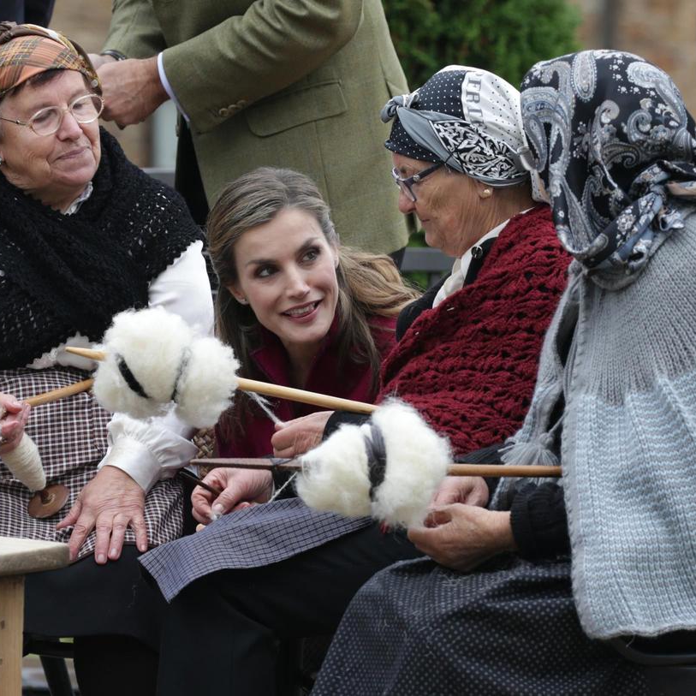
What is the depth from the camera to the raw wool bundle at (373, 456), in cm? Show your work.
Edge pixels: (299, 460), (452, 460)
Physical span parallel to the image plane ≈ 22.1 cm
Span in the image = 452 − 299 = 153 px
Focal length ≈ 3050 px
Distance from the camera = focal length × physical span / span in the image = 3050 × 22.1 / 153 = 440.6 cm
